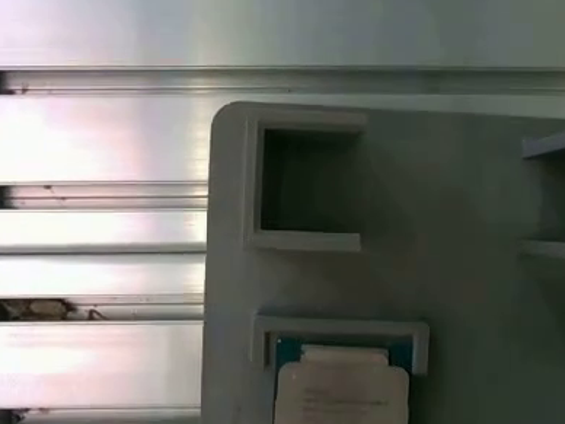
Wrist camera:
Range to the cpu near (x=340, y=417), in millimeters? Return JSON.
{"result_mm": 183}
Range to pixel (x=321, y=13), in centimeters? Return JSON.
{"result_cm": 20.4}
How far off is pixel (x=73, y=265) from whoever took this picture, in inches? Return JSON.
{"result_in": 8.1}
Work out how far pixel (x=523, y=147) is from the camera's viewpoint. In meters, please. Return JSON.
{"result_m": 0.197}
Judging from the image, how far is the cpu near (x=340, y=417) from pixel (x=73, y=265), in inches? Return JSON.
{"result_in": 4.2}
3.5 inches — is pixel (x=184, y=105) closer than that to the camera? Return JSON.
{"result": false}
